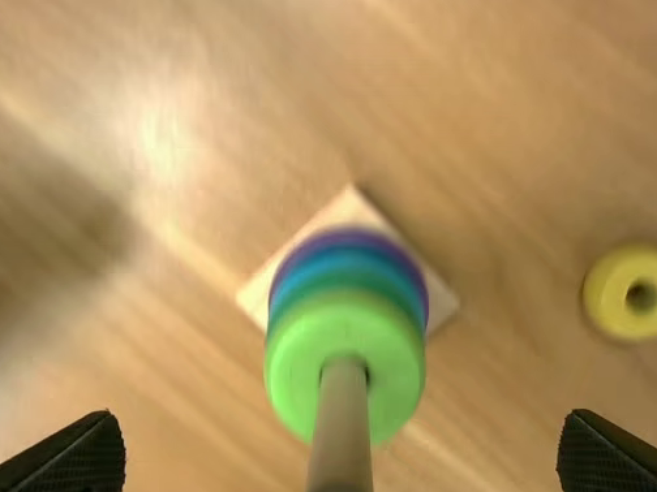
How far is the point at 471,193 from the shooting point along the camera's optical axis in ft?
0.881

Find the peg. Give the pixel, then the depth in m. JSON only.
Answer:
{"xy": [340, 454], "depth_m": 0.109}

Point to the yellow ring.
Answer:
(609, 292)

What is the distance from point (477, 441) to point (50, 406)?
0.248 meters

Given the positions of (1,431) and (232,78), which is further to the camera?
(1,431)

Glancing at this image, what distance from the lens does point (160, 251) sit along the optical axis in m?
0.278

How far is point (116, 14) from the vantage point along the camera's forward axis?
26.2 centimetres

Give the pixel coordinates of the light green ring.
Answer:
[299,374]

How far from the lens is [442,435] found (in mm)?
287

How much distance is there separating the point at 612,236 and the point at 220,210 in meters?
0.211

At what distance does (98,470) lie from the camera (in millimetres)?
87

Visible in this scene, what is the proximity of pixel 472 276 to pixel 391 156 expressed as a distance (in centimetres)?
7.8

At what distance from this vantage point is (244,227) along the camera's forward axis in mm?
275

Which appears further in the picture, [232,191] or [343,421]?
[232,191]

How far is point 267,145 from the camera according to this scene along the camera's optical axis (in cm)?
26.9

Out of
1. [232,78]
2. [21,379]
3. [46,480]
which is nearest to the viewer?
[46,480]

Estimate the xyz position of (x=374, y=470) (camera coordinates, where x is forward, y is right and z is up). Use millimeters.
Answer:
(292, 27, -131)

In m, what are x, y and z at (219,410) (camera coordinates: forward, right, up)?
(0.289, -0.062, -0.095)

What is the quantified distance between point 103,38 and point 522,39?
21.5 cm

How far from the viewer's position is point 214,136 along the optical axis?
0.882 feet
